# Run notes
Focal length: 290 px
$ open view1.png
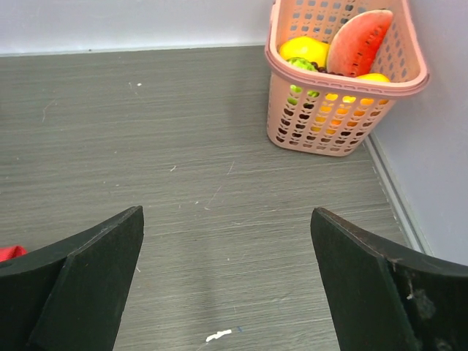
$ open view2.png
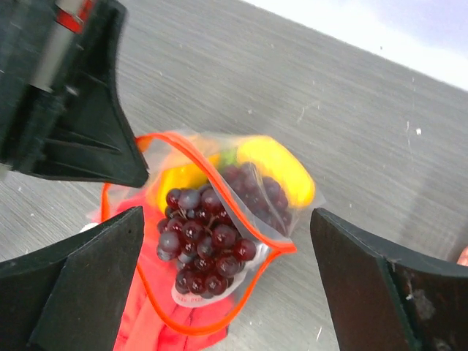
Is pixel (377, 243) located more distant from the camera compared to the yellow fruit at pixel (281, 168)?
no

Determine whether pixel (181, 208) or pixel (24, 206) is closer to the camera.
pixel (181, 208)

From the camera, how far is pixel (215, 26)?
55.7 cm

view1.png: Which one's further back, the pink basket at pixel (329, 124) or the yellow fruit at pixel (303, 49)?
the yellow fruit

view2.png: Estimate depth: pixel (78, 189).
46.3 cm

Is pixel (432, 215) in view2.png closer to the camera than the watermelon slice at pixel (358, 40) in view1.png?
yes

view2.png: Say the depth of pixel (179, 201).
27.1 cm

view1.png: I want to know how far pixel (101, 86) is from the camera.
54.9 cm

